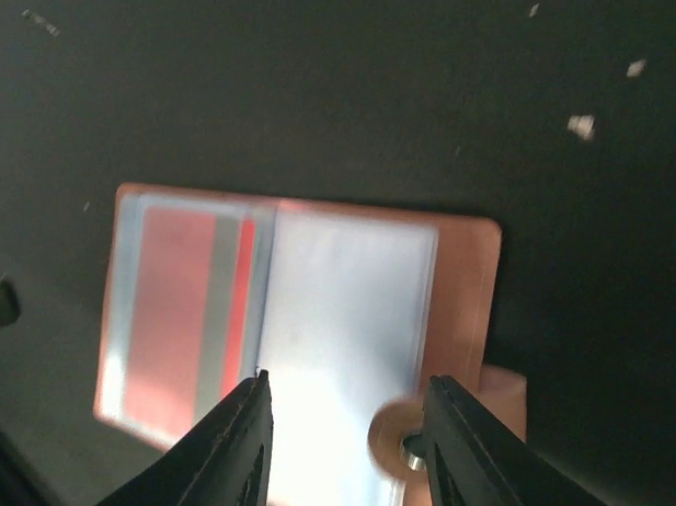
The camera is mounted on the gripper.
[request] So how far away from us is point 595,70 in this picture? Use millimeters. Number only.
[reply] 112
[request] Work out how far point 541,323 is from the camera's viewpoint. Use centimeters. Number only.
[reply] 11.6
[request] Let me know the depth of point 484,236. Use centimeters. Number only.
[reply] 12.1
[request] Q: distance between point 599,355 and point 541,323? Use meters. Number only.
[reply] 0.015
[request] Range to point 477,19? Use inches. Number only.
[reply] 5.0
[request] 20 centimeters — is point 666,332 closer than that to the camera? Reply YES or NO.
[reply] YES.
